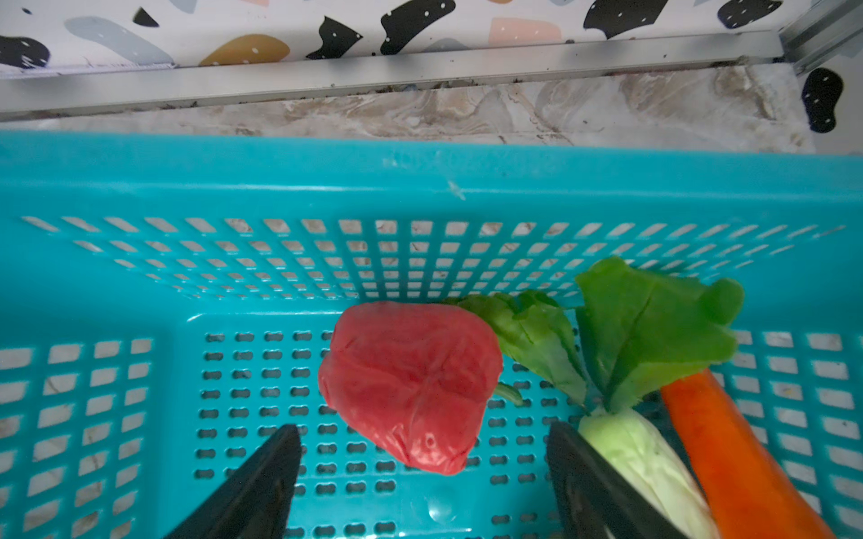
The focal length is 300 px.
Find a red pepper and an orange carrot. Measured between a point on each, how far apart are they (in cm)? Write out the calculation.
Red pepper: at (411, 367), depth ≈ 11.6 cm
Orange carrot: at (759, 508), depth ≈ 12.1 cm
Offset across the image ≈ 14.9 cm
Depth offset = 12.1 − 11.6 = 0.5 cm
Distance = √(offset across the image² + depth offset²) = √(14.9² + 0.5²) = 14.9 cm
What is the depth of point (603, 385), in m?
0.146
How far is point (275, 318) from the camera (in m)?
0.165
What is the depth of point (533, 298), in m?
0.152
